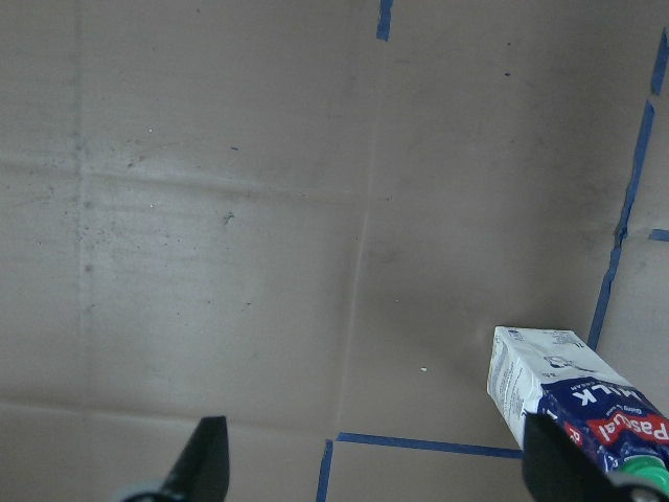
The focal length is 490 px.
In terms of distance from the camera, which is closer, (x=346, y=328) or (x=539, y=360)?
(x=539, y=360)

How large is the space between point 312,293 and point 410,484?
9.08 inches

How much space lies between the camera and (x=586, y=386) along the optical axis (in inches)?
13.41

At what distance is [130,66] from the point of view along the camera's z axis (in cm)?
40.6

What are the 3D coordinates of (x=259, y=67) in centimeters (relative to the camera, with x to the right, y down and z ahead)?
(-6.4, -15.5, 40.6)

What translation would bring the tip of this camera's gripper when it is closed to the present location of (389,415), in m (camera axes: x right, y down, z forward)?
(0.041, 0.104, 0.322)

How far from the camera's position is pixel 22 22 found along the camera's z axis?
0.40 metres

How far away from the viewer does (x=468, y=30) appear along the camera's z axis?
40.0 cm

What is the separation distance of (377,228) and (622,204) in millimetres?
220

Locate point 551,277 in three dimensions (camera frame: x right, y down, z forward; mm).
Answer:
(200, 23, 450)

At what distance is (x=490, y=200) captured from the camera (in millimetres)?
433

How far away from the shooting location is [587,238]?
17.39 inches

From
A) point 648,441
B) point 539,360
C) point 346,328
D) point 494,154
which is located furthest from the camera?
point 346,328

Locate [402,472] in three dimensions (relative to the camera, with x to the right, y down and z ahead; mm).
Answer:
(69, 225, 498)

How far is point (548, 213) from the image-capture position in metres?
0.44

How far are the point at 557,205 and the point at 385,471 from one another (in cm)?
31.1

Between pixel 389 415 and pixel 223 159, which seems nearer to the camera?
pixel 223 159

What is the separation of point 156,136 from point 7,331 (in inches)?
9.43

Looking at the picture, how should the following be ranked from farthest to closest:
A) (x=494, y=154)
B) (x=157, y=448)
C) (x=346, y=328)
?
(x=157, y=448) → (x=346, y=328) → (x=494, y=154)

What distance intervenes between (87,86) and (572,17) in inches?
16.09

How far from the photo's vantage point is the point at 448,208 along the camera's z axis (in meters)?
0.43

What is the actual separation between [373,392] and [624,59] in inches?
14.60

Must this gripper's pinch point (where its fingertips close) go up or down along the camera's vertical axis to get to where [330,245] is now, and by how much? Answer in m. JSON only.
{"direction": "up", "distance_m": 0.065}

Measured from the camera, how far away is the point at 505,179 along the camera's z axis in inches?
16.89

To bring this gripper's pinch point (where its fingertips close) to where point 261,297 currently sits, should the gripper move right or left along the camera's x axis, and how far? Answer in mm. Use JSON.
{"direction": "left", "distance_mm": 81}

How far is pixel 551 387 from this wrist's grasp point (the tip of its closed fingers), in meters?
0.24

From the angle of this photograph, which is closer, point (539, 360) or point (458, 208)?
point (539, 360)
